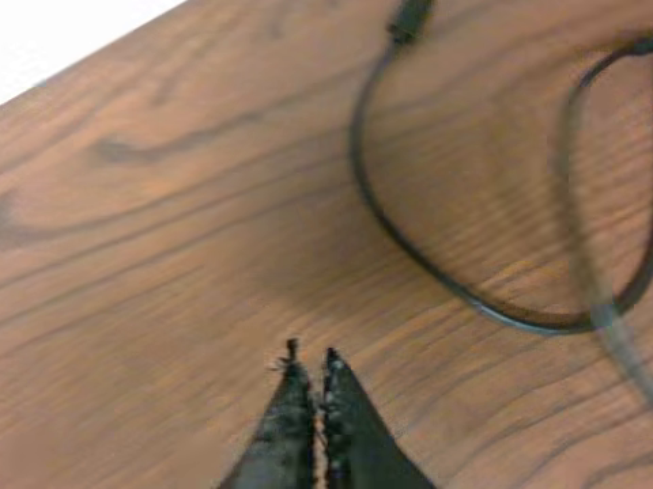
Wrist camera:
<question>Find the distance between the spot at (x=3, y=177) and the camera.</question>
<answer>24.3 centimeters</answer>
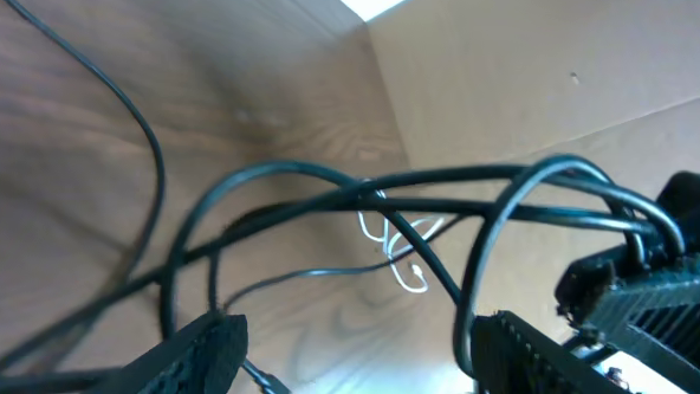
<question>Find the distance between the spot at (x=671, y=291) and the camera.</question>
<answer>10.9 centimeters</answer>
